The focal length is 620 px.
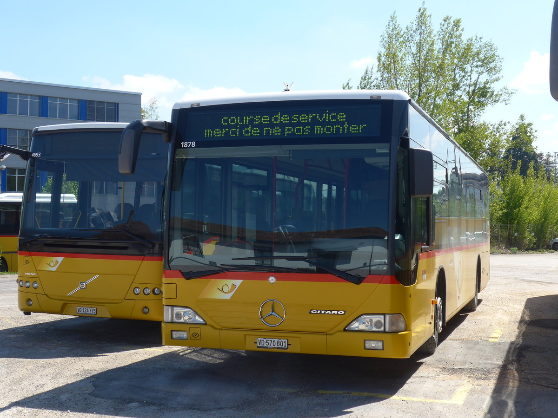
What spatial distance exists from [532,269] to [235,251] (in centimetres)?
2135

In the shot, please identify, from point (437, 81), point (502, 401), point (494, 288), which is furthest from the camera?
point (437, 81)

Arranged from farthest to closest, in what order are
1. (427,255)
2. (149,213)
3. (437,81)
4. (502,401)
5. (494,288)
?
1. (437,81)
2. (494,288)
3. (149,213)
4. (427,255)
5. (502,401)

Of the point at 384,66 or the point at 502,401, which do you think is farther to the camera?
the point at 384,66

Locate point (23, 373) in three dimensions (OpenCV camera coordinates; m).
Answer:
(-2.84, 1.84, 6.93)

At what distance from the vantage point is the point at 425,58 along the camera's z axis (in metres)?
41.5

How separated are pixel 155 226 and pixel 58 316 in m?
4.03

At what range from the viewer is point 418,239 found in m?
6.55

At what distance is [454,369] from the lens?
7.32 metres

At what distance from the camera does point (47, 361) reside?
761 centimetres

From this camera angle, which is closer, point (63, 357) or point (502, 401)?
point (502, 401)

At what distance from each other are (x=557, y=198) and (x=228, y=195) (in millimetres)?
47793

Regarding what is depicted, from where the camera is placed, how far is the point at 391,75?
4188 cm

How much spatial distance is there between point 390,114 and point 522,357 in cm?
394

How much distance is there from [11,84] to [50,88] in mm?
3238

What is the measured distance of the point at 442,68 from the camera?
137 feet

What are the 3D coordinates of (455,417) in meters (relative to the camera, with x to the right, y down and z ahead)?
(1.53, 1.80, 5.37)

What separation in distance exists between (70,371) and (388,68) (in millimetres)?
37751

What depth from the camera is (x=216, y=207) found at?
21.2 ft

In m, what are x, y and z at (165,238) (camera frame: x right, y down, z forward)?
(-1.21, 0.32, 6.64)

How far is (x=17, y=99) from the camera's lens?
54.1 m

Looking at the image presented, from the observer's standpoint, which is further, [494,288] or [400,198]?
[494,288]

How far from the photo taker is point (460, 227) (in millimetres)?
10047
